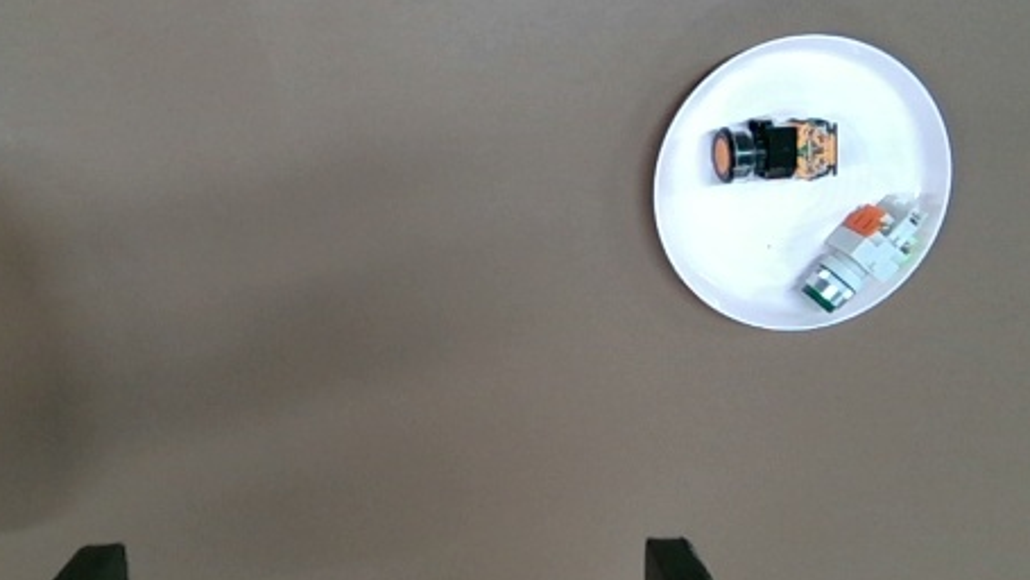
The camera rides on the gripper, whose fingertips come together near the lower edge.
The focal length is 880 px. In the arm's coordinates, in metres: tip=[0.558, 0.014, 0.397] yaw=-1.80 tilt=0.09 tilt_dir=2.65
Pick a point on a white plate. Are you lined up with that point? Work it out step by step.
White plate: at (743, 241)
Spot straight below the gripper: (435, 204)
Offset right in the picture ≈ 0.197 m
Offset up in the picture ≈ -0.027 m
Picture right, in the arm's axes = (cos(yaw), sin(yaw)) = (cos(-1.80), sin(-1.80)) = (-0.227, -0.974)
Picture up, in the arm's axes = (-sin(yaw), cos(yaw)) = (0.974, -0.227)
Move = offset right · picture right + offset up · picture up = 0.197 · (-0.227, -0.974) + (-0.027) · (0.974, -0.227) = (-0.071, -0.186) m
New position = tip + move = (0.558, 0.014) + (-0.071, -0.186) = (0.487, -0.172) m
Distance to move = √((-0.071)² + (-0.186)²) = 0.199 m
Lined up (within 0.02 m)? 0.199 ≥ 0.02, so no
